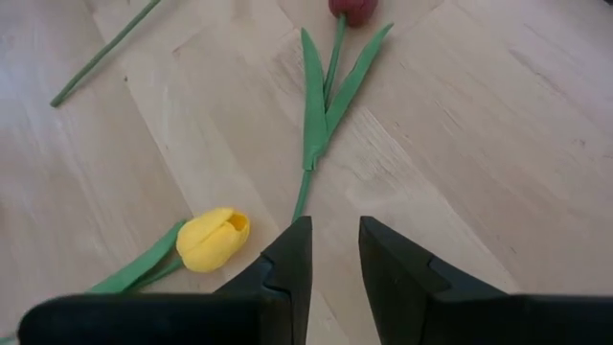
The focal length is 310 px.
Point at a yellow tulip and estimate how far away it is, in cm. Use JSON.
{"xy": [214, 235], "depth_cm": 17.2}
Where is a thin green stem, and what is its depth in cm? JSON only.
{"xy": [303, 195], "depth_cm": 20.1}
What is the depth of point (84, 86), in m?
0.272
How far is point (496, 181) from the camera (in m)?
0.181
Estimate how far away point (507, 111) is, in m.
0.190
